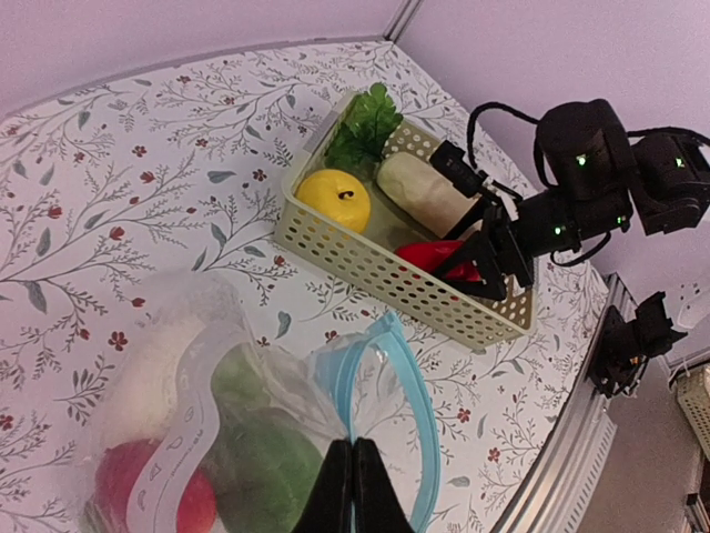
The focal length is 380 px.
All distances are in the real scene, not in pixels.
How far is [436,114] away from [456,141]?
0.217 feet

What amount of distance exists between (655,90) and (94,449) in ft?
2.922

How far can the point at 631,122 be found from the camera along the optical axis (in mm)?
530

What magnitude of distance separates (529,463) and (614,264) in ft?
1.750

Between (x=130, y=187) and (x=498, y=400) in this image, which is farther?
(x=498, y=400)

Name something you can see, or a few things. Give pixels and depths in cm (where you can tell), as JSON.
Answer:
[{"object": "radish", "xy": [422, 191], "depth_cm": 43.1}, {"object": "zipper", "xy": [416, 405]}]

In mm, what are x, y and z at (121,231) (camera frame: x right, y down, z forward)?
(-221, -29, 317)

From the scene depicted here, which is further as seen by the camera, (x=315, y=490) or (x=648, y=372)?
(x=648, y=372)

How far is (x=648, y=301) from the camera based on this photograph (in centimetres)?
46.8

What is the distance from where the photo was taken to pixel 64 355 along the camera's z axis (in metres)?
0.246

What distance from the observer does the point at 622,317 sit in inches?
24.13

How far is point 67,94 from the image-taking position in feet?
1.156

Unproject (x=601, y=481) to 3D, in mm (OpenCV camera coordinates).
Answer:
(368, 322, 407)

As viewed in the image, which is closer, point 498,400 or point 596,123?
point 596,123

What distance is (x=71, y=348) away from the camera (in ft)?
0.825

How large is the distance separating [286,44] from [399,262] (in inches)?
18.69

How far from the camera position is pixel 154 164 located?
36.4 centimetres

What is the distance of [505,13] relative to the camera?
1.970 feet
